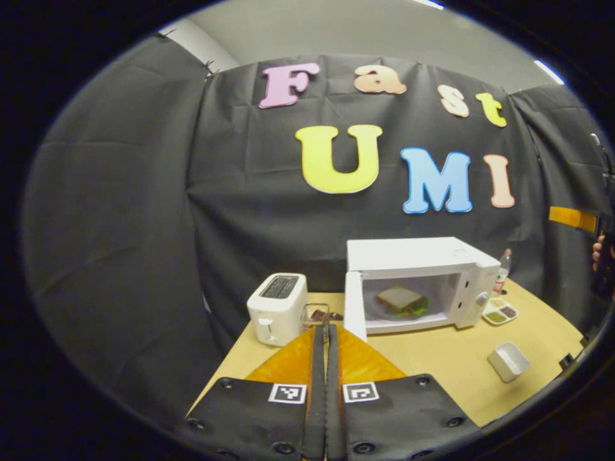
Prompt: I need the depth offset of the surface at (237, 109) relative to the surface at (455, 251), please. (Unit: inches)
Response: about 10.3 inches

Prompt: Check if the surface at (318, 232) is closer to camera than the surface at (266, 353).
Response: no

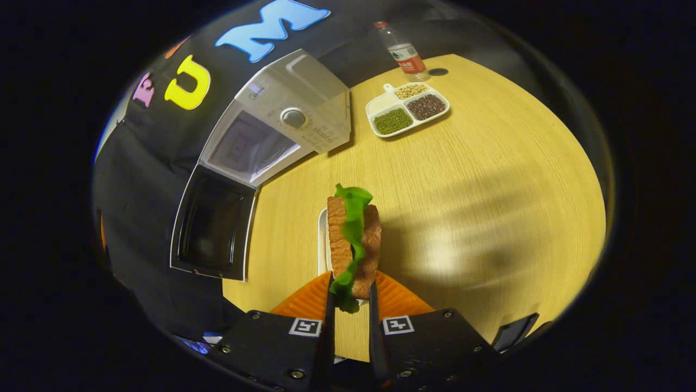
Prompt: Check if the surface at (219, 173) is closer to camera than the surface at (436, 297).
Response: no

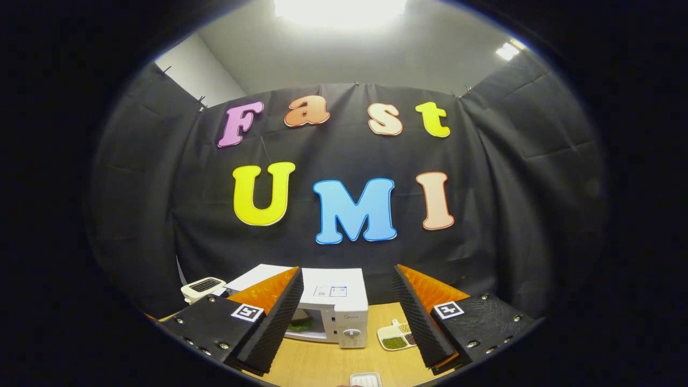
Prompt: Check if the surface at (315, 120) is closer to camera than the surface at (374, 318).
Response: no

